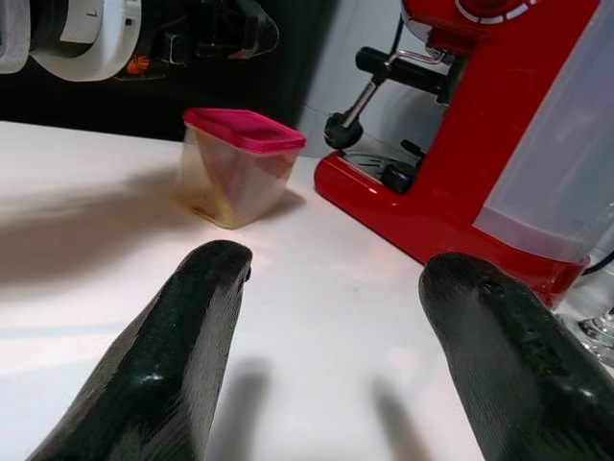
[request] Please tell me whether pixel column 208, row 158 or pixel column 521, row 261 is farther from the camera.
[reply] Pixel column 521, row 261
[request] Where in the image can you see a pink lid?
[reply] column 244, row 131
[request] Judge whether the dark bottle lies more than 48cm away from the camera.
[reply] The camera can't see the dark bottle from here.
